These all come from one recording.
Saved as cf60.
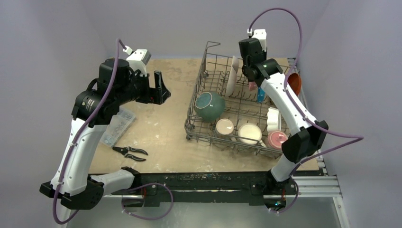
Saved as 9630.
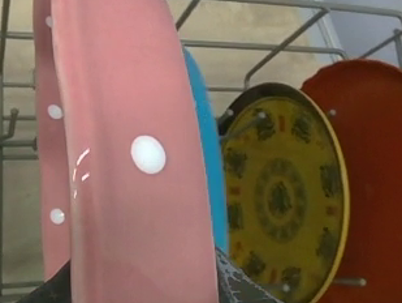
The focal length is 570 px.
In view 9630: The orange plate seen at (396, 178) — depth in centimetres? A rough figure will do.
36 centimetres
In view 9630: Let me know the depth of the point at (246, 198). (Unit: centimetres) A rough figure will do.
42 centimetres
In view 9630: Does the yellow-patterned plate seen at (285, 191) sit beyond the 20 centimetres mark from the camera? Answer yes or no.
yes
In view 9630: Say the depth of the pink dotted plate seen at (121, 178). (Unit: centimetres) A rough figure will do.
9 centimetres
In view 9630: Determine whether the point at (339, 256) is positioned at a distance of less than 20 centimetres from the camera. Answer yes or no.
no
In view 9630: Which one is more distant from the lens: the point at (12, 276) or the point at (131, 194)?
the point at (12, 276)
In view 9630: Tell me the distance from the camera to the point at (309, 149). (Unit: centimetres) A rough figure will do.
36 centimetres
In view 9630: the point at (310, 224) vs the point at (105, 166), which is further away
the point at (310, 224)
